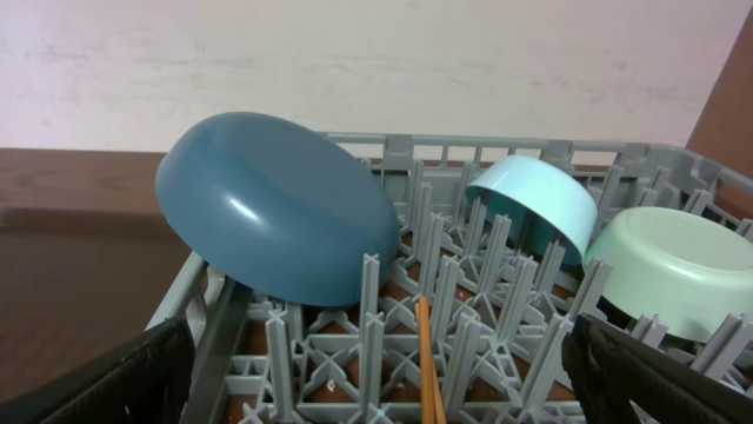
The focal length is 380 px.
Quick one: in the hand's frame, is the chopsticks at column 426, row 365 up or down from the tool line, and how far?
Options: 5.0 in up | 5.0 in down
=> 5.0 in down
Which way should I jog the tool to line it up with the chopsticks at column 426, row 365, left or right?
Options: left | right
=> right
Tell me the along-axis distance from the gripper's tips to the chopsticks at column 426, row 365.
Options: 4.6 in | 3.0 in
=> 4.6 in
